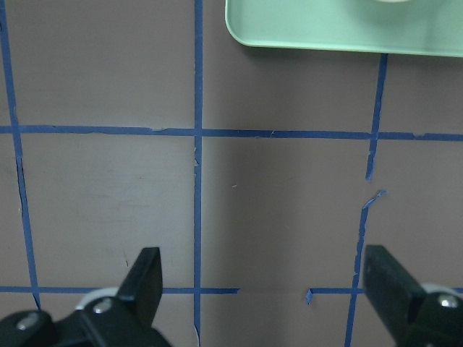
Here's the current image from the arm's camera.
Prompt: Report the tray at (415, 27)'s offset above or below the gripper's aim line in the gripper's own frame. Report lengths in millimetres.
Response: Up by 164 mm

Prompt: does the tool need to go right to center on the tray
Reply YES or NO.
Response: YES

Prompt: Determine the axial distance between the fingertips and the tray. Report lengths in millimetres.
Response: 315 mm

